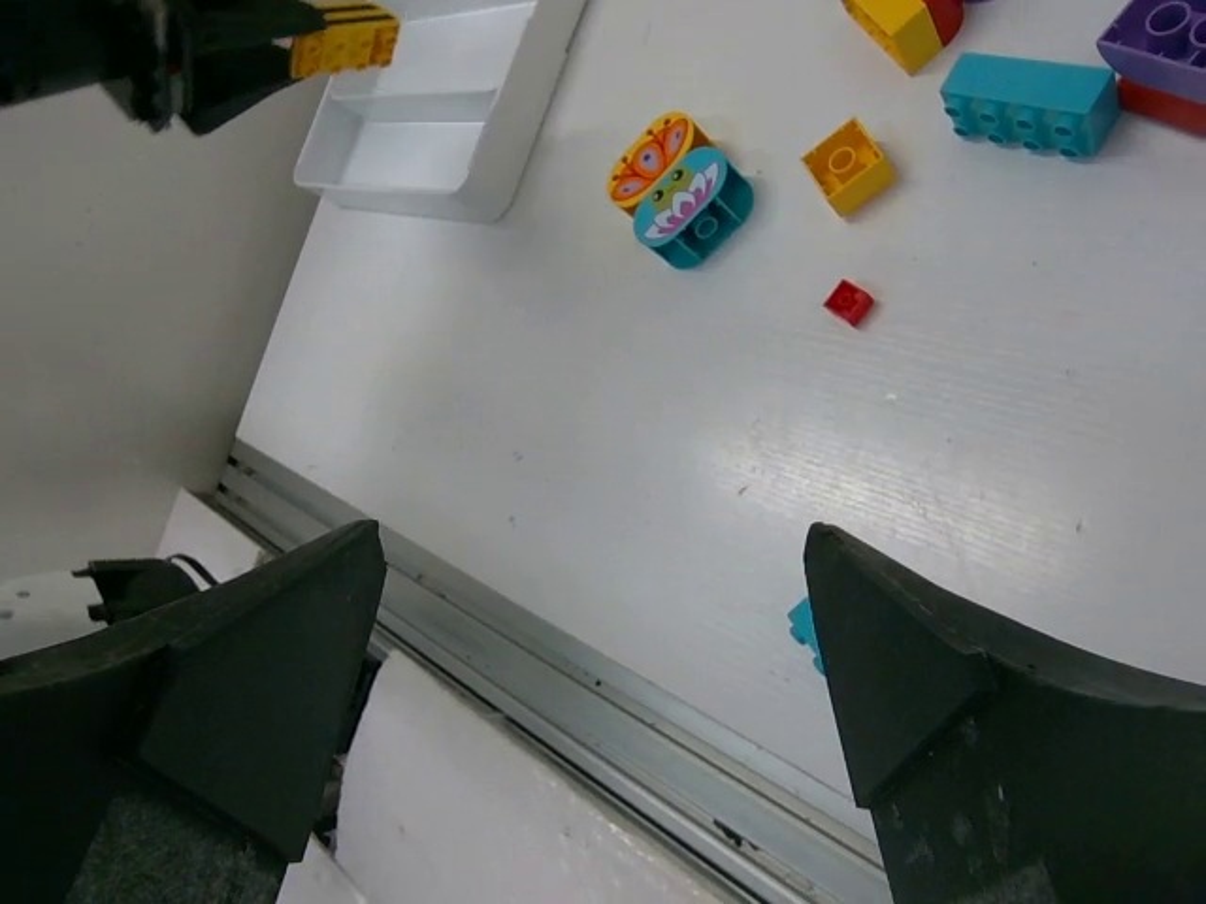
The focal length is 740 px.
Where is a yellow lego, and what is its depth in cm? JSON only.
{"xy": [848, 164], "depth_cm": 35.1}
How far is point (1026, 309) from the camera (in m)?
0.308
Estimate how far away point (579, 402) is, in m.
0.451
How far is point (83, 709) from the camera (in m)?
0.068
